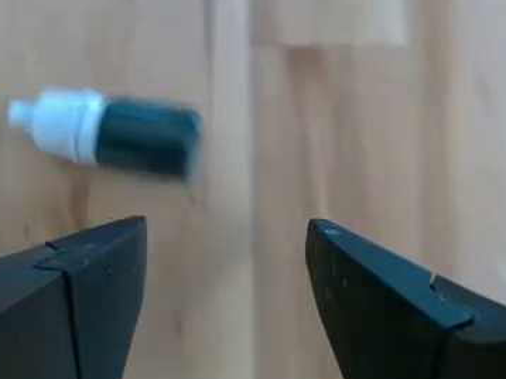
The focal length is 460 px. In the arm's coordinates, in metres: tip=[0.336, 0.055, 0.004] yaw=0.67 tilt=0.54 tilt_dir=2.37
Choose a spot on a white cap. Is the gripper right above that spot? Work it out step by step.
White cap: at (60, 119)
Going straight down, the gripper lands at: (234, 236)
Gap right in the picture ≈ -0.044 m
Gap up in the picture ≈ 0.030 m
Picture right, in the arm's axes = (cos(yaw), sin(yaw)) = (cos(0.67), sin(0.67)) = (0.784, 0.621)
Picture up, in the arm's axes = (-sin(yaw), cos(yaw)) = (-0.621, 0.784)
Move = gap right × picture right + gap up × picture up = -0.044 × (0.784, 0.621) + 0.030 × (-0.621, 0.784) = (-0.053, -0.004) m
Goal = tip + move = (0.336, 0.055) + (-0.053, -0.004) = (0.283, 0.051) m
Distance to move = √((-0.053)² + (-0.004)²) = 0.053 m
Lined up (within 0.02 m)? 0.053 ≥ 0.02, so no
